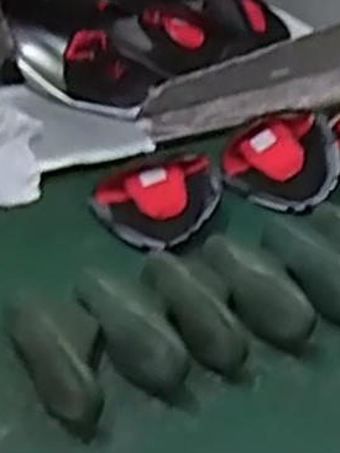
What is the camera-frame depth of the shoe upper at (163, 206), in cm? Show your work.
Edge pixels: (89, 198), (220, 198)
Real span across the line of sight ≈ 18.8 cm
Span in the image = 220 - 89 = 131 px
Focal length ≈ 870 px
Distance from the camera = focal length * real span / span in the image = 870 * 18.8 / 131 = 124.9 cm
